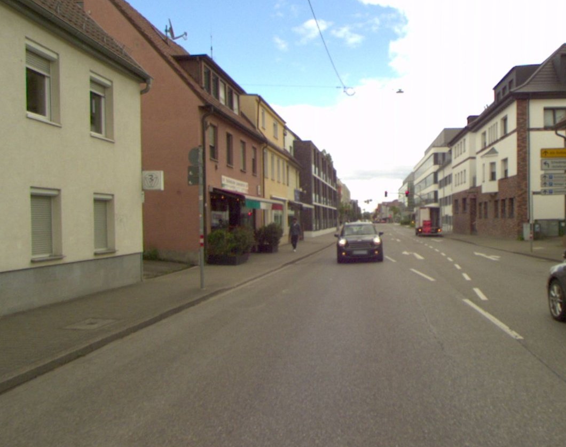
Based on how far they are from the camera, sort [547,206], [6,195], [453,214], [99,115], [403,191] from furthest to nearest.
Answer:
[403,191]
[453,214]
[547,206]
[99,115]
[6,195]

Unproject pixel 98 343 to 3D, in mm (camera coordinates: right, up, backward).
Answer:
(-2513, -1695, -7307)

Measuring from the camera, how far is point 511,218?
30.4m

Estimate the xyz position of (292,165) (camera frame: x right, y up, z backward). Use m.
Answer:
(0.98, 4.14, -35.27)

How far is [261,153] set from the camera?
25.7 meters

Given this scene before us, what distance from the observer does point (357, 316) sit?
834 centimetres

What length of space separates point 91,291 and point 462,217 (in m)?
42.8

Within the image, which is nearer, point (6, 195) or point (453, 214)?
point (6, 195)

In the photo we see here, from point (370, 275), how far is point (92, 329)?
26.6 ft

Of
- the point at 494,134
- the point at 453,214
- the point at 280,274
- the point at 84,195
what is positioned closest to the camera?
the point at 84,195

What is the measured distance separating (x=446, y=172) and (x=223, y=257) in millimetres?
55203

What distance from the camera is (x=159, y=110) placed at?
57.0 ft

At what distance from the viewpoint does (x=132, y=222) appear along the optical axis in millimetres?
12587

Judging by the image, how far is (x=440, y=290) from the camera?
10.8 meters

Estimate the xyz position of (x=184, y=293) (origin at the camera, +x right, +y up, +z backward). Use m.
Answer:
(-2.21, -1.65, -11.94)

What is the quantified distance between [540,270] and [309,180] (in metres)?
33.4

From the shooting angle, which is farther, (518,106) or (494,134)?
(494,134)

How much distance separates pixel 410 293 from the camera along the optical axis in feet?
34.8

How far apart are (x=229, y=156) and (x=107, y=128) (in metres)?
9.47

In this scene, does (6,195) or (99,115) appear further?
(99,115)

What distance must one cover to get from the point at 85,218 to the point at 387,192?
65.1m

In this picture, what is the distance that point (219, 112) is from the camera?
58.6 ft

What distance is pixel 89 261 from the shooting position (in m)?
10.8
